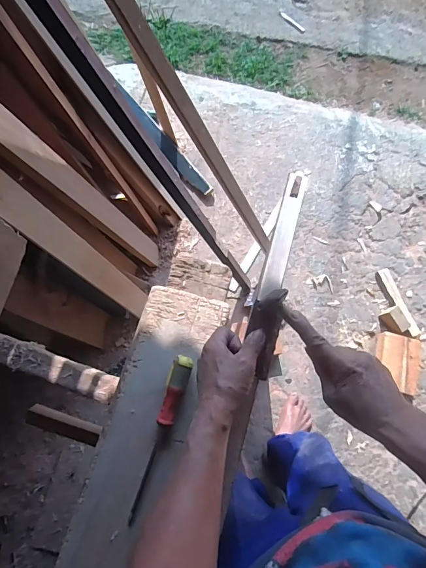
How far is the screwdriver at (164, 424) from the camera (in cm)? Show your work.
Opposite edges: (181, 354), (129, 526)
Physical size across the line of sight: about 26.6 cm
Size in the image = sqrt((181 - 129)^2 + (526 - 354)^2) = 180 px
Focal length: about 370 px
Depth = focal length * physical size / size in the image = 370 * 26.6 / 180 = 54.7 cm
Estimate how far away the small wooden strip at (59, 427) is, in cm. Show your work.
Opposite edges: (26, 411), (99, 437)
Physical size across the line of sight: about 15.5 cm
Size in the image = sqrt((99 - 26)^2 + (437 - 411)^2) = 77 px
Depth = focal length * physical size / size in the image = 370 * 15.5 / 77 = 74.5 cm
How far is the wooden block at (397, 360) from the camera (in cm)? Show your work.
Opposite edges: (403, 336), (403, 394)
Physical size across the line of sight: about 20.5 cm
Size in the image = 394 - 336 = 58 px
Depth = focal length * physical size / size in the image = 370 * 20.5 / 58 = 130.8 cm
